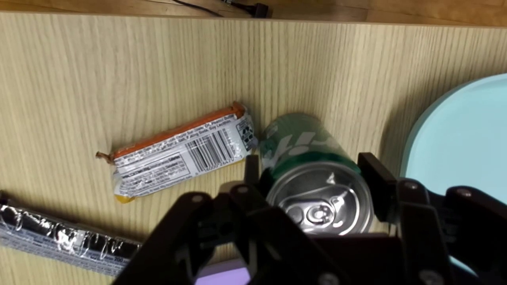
**Question:** Does the barcode come in wider than 5 cm?
[1] No
[2] Yes
**Answer:** 1

**Question:** Please state how far the barcode near x=212, y=150 has to travel left/right, up/down and forward/back, in directions relative to the camera, to get to the orange-and-white bar near x=152, y=170.
[1] right: 4.5 cm, down: 1.6 cm and forward: 0.5 cm
[2] left: 4.5 cm, down: 1.6 cm and forward: 0.5 cm
**Answer:** 2

